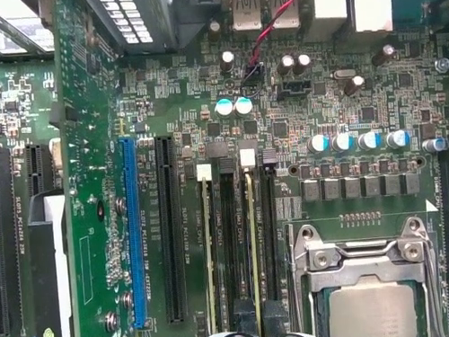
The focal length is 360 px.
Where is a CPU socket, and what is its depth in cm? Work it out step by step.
Pixel: (372, 319)
Endpoints: (292, 304), (440, 293)
Span in pixels = sqrt((440 - 292)**2 + (304 - 293)**2) = 148 px
Actual span ~ 7.8 cm
Depth = focal length * actual span / span in pixels = 360 * 7.8 / 148 = 19.0 cm
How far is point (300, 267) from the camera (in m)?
0.18
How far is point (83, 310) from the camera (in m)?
0.11
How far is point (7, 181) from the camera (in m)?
0.17
